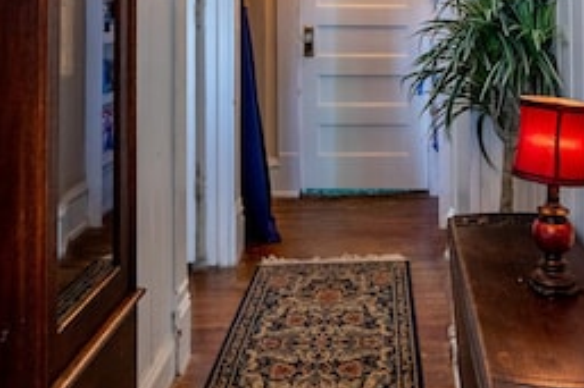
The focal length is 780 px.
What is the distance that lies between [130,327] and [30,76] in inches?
32.2

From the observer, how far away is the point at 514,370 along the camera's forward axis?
4.21ft

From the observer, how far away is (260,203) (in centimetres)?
449

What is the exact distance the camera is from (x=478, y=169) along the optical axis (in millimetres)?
2839

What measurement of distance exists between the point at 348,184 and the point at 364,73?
2.68 feet

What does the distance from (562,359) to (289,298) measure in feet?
7.50

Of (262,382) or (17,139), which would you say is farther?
(262,382)

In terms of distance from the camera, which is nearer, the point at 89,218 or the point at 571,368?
the point at 571,368

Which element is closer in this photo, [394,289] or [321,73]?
[394,289]

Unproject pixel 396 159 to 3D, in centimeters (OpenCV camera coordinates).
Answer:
(75, -26, 573)

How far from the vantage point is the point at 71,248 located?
1514mm

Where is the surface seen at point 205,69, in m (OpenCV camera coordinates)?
(-0.43, -0.63, 3.85)

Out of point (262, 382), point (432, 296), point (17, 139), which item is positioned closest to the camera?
point (17, 139)

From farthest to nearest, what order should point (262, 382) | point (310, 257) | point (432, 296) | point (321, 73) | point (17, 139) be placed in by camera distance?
point (321, 73), point (310, 257), point (432, 296), point (262, 382), point (17, 139)

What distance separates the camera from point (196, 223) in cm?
402

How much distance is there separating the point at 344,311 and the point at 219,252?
912 millimetres

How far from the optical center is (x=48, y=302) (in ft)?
4.41

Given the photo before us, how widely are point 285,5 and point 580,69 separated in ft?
12.3

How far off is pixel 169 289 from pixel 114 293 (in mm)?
964

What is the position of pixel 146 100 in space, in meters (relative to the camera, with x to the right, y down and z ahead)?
(-0.45, -0.29, 2.41)

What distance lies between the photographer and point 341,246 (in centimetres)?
441

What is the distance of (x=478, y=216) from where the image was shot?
2.25 m

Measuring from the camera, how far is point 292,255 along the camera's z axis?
4.24m
